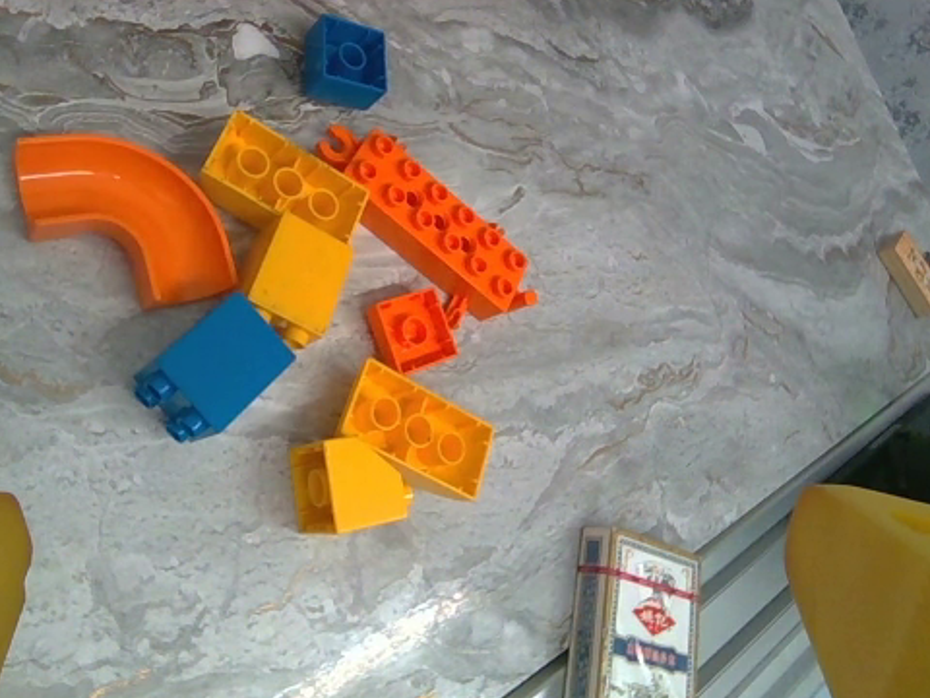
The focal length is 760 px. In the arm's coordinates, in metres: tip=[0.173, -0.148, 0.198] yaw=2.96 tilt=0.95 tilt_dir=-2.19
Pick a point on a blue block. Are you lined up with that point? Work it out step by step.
Blue block: pixel (204, 380)
Where the gripper would land if it went straight down: (106, 542)
Gap right in the image ≈ 0.019 m
Gap up in the image ≈ 0.049 m
Image right, in the arm's axes = (cos(yaw), sin(yaw)) = (cos(2.96), sin(2.96)) = (-0.984, 0.181)
Image up, in the arm's axes = (-sin(yaw), cos(yaw)) = (-0.181, -0.984)
Move = gap right × image right + gap up × image up = 0.019 × (-0.984, 0.181) + 0.049 × (-0.181, -0.984) = (-0.028, -0.045) m
New position = tip + move = (0.173, -0.148) + (-0.028, -0.045) = (0.145, -0.193) m
Length of the move = √((-0.028)² + (-0.045)²) = 0.053 m
Lined up (within 0.02 m)? 0.053 ≥ 0.02, so no
